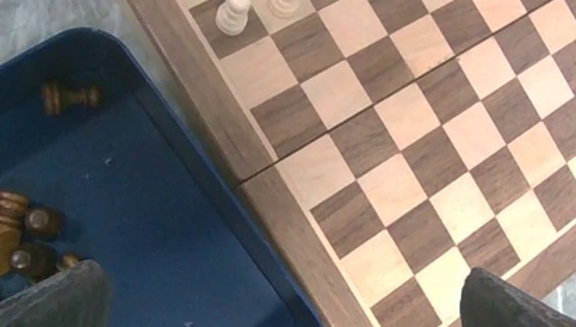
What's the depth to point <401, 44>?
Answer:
around 34.1 centimeters
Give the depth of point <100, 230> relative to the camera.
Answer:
around 30.1 centimeters
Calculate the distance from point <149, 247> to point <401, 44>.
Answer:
around 17.6 centimeters
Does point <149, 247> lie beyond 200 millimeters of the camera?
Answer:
yes
